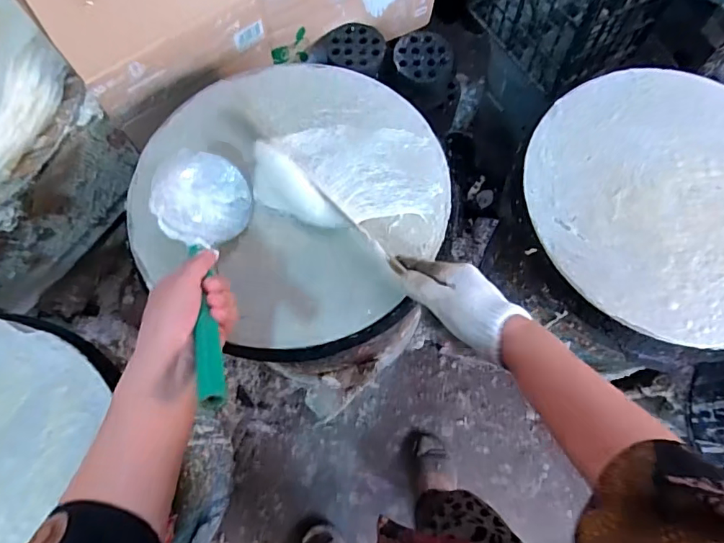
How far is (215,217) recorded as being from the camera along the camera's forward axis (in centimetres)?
57.7

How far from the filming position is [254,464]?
4.263ft

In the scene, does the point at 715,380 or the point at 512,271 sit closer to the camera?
the point at 512,271

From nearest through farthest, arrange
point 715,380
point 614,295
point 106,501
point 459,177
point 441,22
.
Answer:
point 106,501 → point 614,295 → point 715,380 → point 459,177 → point 441,22

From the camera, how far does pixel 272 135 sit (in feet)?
2.05

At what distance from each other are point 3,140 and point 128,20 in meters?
0.22

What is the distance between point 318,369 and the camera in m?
0.72

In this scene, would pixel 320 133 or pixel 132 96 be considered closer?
pixel 320 133

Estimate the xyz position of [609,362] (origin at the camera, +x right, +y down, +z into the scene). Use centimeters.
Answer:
(36.2, 13.4, 71.7)

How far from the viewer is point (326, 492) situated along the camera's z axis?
4.170 ft

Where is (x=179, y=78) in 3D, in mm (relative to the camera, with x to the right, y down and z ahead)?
(-261, -277, 739)

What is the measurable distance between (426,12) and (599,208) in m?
0.56

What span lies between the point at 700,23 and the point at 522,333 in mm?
1262

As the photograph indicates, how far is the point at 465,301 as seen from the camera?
17.76 inches

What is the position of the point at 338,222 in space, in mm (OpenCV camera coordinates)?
(-26, -55, 571)

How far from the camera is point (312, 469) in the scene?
4.237 feet

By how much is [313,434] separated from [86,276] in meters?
0.67

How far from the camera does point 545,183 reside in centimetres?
61.7

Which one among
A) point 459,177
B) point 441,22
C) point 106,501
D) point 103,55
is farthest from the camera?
point 441,22

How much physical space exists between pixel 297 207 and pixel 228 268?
4.04 inches

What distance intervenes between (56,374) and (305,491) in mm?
877

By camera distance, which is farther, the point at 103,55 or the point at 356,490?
the point at 356,490

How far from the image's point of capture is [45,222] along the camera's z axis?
763 mm
